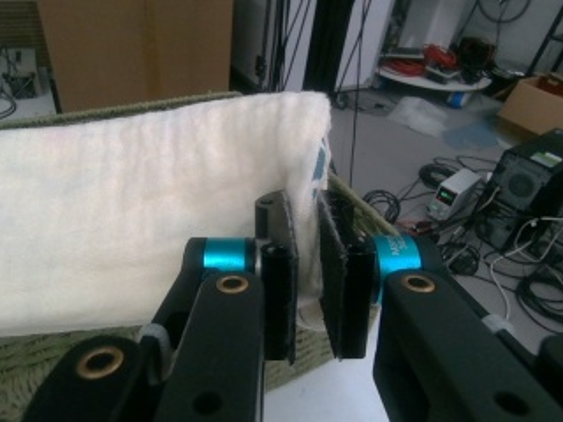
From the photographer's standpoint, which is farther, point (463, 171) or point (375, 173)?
point (375, 173)

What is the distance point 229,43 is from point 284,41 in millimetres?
799

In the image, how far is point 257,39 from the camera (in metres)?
1.983

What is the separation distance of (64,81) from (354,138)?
1.413 m

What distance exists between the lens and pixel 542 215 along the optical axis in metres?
1.398

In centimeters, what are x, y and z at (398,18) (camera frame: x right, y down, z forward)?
(80.2, -132.6, 265.7)

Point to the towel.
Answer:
(92, 232)

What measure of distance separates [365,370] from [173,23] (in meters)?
1.650

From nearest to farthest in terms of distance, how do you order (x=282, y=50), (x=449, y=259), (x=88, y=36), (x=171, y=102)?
1. (x=171, y=102)
2. (x=282, y=50)
3. (x=449, y=259)
4. (x=88, y=36)

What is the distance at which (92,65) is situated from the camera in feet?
5.037

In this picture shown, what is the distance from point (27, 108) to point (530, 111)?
2531 millimetres

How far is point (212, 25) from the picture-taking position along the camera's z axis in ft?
5.471

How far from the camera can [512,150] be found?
52.71 inches

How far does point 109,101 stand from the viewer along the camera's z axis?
1662 millimetres

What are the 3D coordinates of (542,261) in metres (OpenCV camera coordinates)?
(0.946, 0.182, 1.428)

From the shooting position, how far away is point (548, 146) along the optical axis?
4.537ft

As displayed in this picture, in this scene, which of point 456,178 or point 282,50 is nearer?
point 282,50

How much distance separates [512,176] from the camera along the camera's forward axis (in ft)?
4.417
